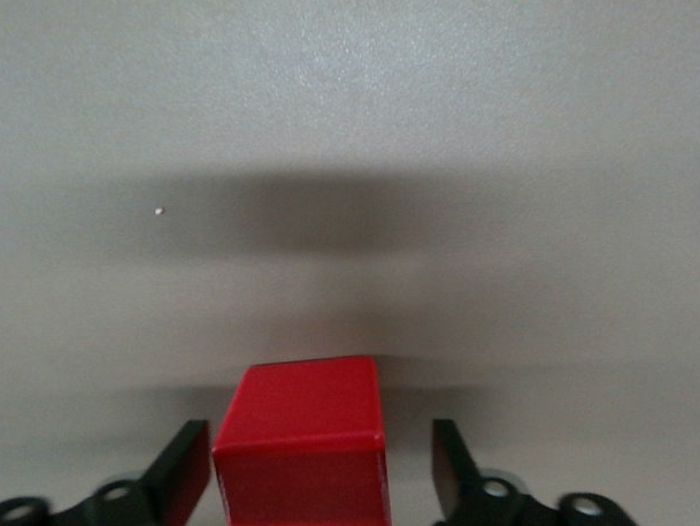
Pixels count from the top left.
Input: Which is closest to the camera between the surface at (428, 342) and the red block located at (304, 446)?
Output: The closer one is the red block located at (304, 446).
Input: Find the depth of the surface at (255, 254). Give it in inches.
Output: Looks like 6.2 inches.
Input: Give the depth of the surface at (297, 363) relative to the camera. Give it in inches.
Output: Estimated at 6.6 inches.
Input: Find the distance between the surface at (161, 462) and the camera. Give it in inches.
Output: 4.9 inches, roughly.
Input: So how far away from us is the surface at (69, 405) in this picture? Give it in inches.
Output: The surface at (69, 405) sits about 6.8 inches away.
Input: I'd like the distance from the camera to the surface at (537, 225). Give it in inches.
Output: Looks like 6.2 inches.
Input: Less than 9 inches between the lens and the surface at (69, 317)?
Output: Yes.
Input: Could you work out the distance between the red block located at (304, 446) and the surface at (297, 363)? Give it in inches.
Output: About 1.8 inches.
